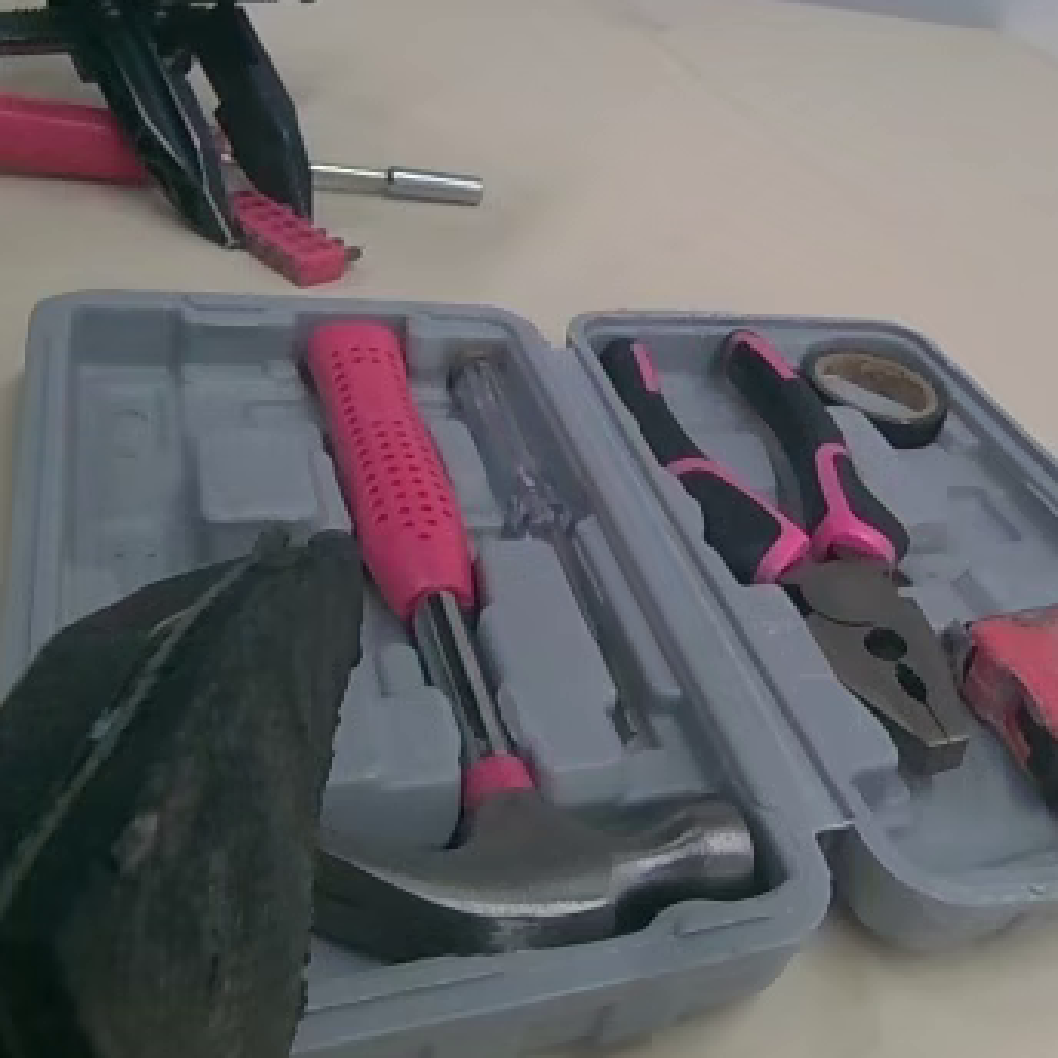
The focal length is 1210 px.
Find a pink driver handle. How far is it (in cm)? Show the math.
Pixel: (398, 484)
Opposite edges: (343, 483), (438, 456)
Size in pixels = √((438 − 343)² + (483 − 456)²) = 99 px
Real size ≈ 2.1 cm
Distance = focal length × real size / size in pixels = 1210 × 2.1 / 99 = 25.7 cm
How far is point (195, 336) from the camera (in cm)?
28.0
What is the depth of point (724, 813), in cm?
19.7
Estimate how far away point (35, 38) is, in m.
0.367
